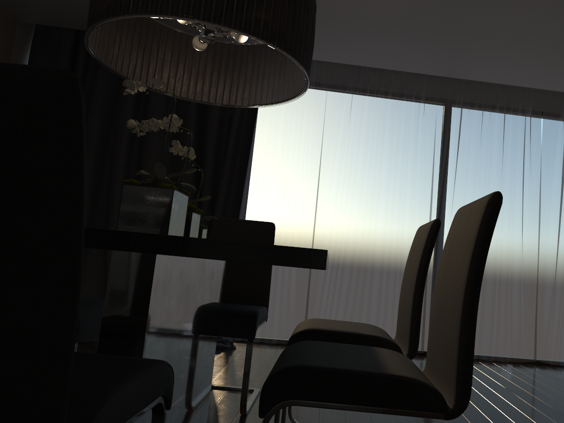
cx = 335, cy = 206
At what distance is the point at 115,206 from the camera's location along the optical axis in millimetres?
4036

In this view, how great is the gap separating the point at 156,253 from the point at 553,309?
179 inches

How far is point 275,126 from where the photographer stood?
453cm

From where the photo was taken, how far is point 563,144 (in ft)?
15.8

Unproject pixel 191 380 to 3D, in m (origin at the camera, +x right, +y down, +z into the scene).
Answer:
(-0.53, 0.64, 1.78)

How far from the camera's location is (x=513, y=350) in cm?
458

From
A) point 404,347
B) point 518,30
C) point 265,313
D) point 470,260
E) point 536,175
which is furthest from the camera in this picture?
point 536,175

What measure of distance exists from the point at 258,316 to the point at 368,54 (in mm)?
2530

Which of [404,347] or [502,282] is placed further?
[502,282]

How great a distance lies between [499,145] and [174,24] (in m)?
3.88

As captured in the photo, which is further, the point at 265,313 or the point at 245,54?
the point at 265,313

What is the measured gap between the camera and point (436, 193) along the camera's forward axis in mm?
4656

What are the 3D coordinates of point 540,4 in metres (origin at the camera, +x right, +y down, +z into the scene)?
(1.30, -1.28, 3.07)

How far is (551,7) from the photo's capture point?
309 cm

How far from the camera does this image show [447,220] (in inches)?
181

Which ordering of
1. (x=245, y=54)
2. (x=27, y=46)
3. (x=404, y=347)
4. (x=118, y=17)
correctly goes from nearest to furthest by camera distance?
1. (x=118, y=17)
2. (x=245, y=54)
3. (x=404, y=347)
4. (x=27, y=46)

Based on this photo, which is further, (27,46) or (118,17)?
(27,46)

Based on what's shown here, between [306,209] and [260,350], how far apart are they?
1.31 meters

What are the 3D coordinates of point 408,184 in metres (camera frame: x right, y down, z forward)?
(0.70, -0.21, 4.65)

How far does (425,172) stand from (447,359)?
11.7 feet

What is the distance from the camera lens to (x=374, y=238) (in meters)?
4.59

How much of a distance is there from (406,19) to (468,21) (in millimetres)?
424

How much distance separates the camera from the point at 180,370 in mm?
1632
